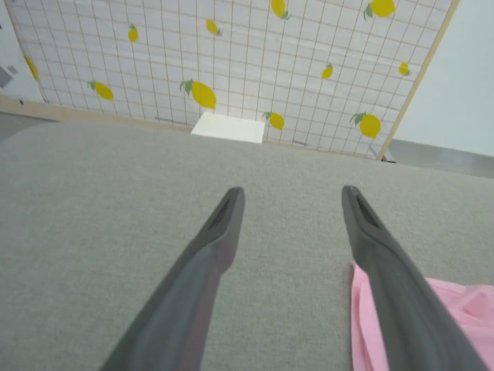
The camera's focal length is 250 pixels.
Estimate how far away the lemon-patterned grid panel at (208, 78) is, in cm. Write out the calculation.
Real size ≈ 122.3 cm
Opposite edges: (39, 78), (416, 78)
Size in pixels = 416 - 39 = 377 px
Distance from the camera = focal length × real size / size in pixels = 250 × 122.3 / 377 = 81.1 cm
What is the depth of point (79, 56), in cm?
75.5
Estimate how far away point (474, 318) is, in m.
0.215
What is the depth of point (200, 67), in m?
0.773
